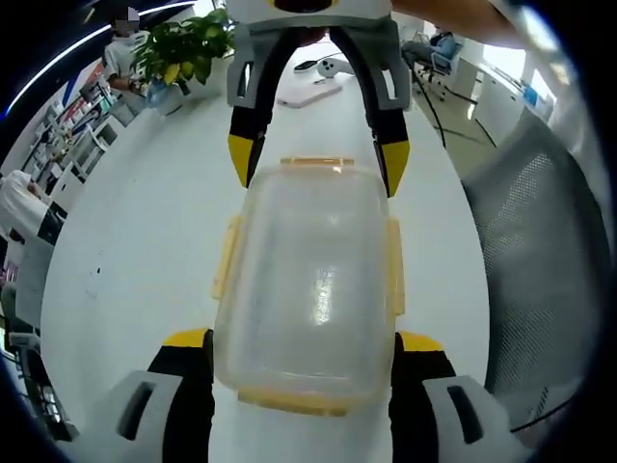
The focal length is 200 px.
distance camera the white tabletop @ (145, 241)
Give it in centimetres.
23.4 centimetres

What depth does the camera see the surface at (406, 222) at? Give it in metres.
0.204 metres

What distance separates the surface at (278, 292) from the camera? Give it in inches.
5.4 inches

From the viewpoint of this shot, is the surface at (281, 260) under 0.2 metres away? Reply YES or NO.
YES

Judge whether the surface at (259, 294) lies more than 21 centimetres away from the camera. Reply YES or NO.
NO

